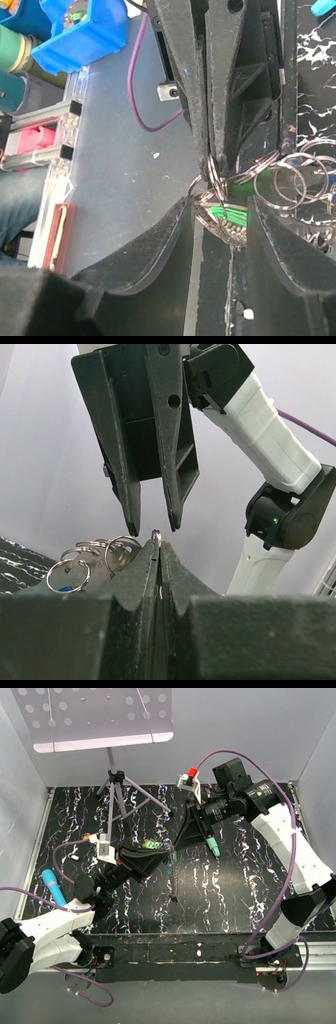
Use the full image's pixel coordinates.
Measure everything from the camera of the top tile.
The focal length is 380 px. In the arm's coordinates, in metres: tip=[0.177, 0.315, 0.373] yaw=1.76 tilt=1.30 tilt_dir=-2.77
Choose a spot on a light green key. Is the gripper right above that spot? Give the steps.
Light green key: pixel (229, 213)
Spot straight below the gripper: (239, 211)
Error right in the picture ≈ -0.005 m
Error up in the picture ≈ 0.000 m
Picture right, in the arm's axes = (cos(yaw), sin(yaw)) = (cos(1.76), sin(1.76)) = (-0.188, 0.982)
Picture up, in the arm's axes = (-sin(yaw), cos(yaw)) = (-0.982, -0.188)
Move = error right × picture right + error up × picture up = -0.005 × (-0.188, 0.982) + 0.000 × (-0.982, -0.188) = (0.001, -0.005) m
Target = tip + move = (0.177, 0.315) + (0.001, -0.005) = (0.178, 0.310) m
Distance to move = √(0.001² + (-0.005)²) = 0.005 m
Lined up (within 0.02 m)? 0.005 < 0.02, so yes
